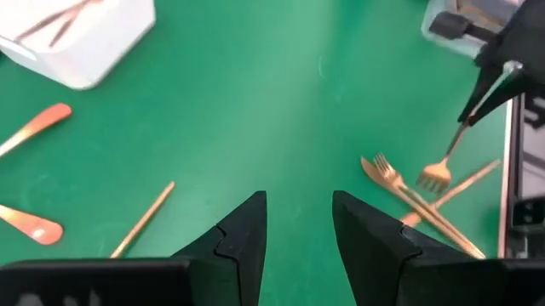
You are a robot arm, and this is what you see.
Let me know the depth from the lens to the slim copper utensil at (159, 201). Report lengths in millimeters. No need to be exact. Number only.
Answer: 328
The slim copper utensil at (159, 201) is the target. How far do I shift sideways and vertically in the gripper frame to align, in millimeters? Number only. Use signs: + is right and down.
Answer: -149, 107
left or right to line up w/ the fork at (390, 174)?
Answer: right
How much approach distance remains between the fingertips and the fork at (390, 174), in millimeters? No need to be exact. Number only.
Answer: 257
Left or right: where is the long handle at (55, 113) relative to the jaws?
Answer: left
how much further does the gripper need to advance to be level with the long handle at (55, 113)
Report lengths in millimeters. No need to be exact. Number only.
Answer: 248
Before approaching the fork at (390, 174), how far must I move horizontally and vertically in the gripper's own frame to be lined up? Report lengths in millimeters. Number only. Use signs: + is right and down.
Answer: 150, 101
